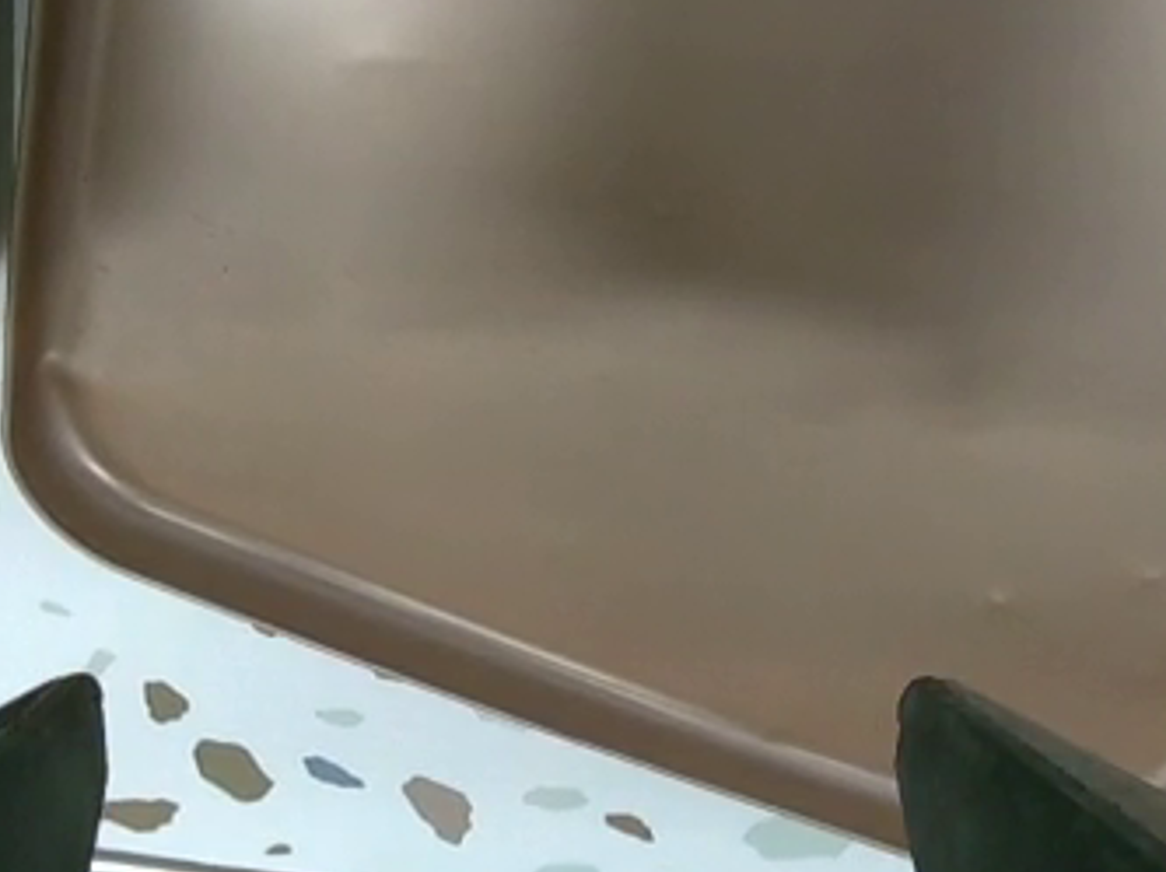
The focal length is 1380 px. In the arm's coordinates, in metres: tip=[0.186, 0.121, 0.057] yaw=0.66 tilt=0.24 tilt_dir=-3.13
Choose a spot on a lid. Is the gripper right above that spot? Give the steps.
Lid: at (719, 211)
Spot straight below the gripper: (576, 422)
Error right in the image ≈ 0.016 m
Error up in the image ≈ 0.034 m
Image right, in the arm's axes = (cos(yaw), sin(yaw)) = (cos(0.66), sin(0.66)) = (0.790, 0.613)
Image up, in the arm's axes = (-sin(yaw), cos(yaw)) = (-0.613, 0.790)
Move = error right × image right + error up × image up = 0.016 × (0.790, 0.613) + 0.034 × (-0.613, 0.790) = (-0.008, 0.037) m
New position = tip + move = (0.186, 0.121) + (-0.008, 0.037) = (0.178, 0.158) m
Distance to move = √((-0.008)² + 0.037²) = 0.038 m
Lined up (within 0.02 m)? 0.038 ≥ 0.02, so no
